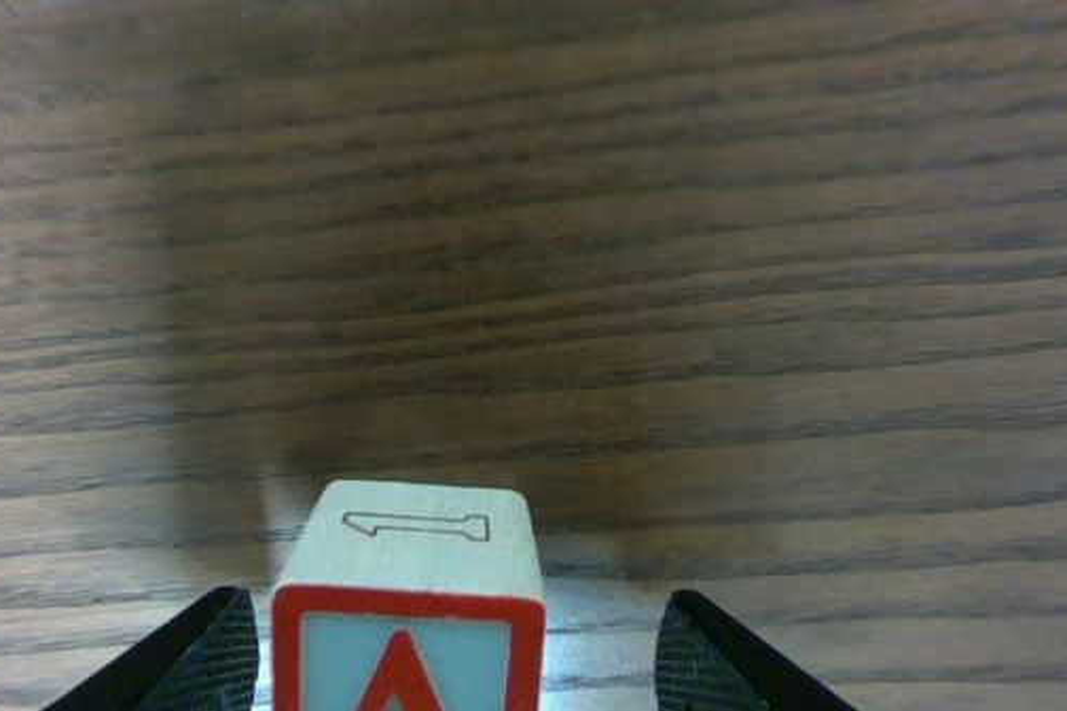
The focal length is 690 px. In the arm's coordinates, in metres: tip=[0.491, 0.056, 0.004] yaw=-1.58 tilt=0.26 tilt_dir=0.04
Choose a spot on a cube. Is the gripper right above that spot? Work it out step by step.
Cube: at (409, 589)
Going straight down, the gripper lands at: (443, 624)
Error right in the picture: about -0.003 m
Error up in the picture: about 0.015 m
Picture right, in the arm's axes = (cos(yaw), sin(yaw)) = (cos(-1.58), sin(-1.58)) = (-0.009, -1.000)
Picture up, in the arm's axes = (-sin(yaw), cos(yaw)) = (1.000, -0.009)
Move = error right * picture right + error up * picture up = -0.003 * (-0.009, -1.000) + 0.015 * (1.000, -0.009) = (0.015, 0.003) m
Target = tip + move = (0.491, 0.056) + (0.015, 0.003) = (0.506, 0.059) m
Distance to move = sqrt(0.015^2 + 0.003^2) = 0.015 m
Lined up (within 0.02 m)? 0.015 < 0.02, so yes
